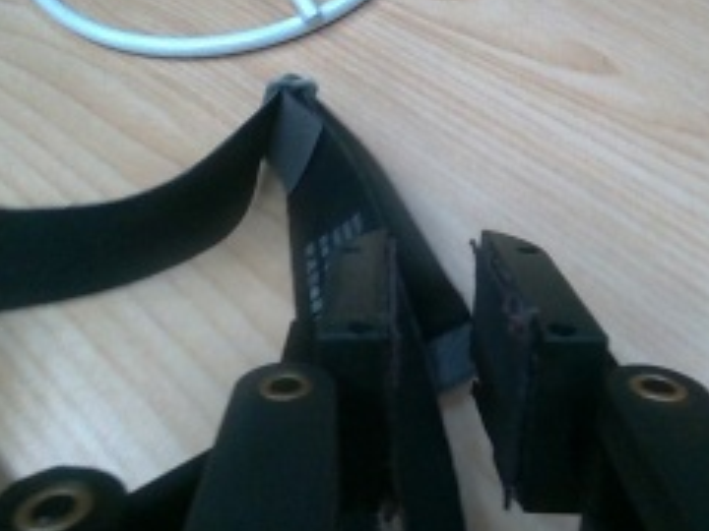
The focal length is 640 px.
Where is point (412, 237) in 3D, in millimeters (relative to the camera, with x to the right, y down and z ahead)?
(12, -6, 138)

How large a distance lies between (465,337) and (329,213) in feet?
0.13

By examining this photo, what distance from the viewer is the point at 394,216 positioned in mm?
138

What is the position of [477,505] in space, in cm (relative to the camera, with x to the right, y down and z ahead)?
(2.5, 5.0, 13.2)

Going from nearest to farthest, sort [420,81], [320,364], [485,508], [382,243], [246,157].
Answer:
[320,364], [382,243], [485,508], [246,157], [420,81]

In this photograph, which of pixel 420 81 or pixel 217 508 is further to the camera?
pixel 420 81

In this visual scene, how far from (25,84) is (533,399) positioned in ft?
0.58

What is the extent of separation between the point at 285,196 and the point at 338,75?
0.141 feet

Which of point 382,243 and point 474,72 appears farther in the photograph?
point 474,72

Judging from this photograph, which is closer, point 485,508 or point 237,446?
point 237,446

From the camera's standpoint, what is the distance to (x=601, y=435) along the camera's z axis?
0.07m

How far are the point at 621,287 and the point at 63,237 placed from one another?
0.432 ft

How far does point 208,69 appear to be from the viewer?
0.616 ft

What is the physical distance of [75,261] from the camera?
0.496 feet

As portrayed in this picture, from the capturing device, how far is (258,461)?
2.36 inches

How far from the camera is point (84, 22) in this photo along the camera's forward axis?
7.56 inches

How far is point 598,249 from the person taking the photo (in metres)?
0.16

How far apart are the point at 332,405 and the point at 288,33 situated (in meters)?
0.15

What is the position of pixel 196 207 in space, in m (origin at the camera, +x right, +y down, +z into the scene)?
(-0.038, -0.014, 0.155)

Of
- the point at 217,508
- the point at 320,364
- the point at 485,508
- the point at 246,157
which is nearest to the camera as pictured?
the point at 217,508

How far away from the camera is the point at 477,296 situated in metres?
0.10

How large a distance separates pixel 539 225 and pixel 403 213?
0.125 ft

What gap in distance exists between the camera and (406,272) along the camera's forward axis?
0.13 metres
